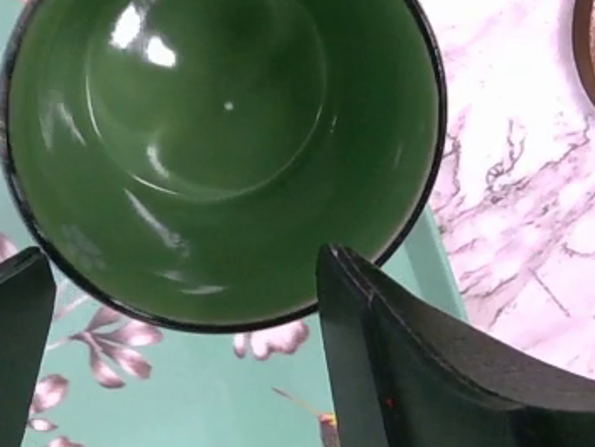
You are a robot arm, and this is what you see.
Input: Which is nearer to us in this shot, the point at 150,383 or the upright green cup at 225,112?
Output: The nearer one is the upright green cup at 225,112.
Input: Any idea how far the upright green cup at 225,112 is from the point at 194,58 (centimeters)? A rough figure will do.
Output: I'd say 2 cm.
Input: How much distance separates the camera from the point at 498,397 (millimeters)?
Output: Maybe 70 mm.
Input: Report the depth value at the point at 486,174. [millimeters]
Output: About 287 mm from the camera.
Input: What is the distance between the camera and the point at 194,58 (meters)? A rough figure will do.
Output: 0.19 m or so.
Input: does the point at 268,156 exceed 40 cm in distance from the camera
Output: no
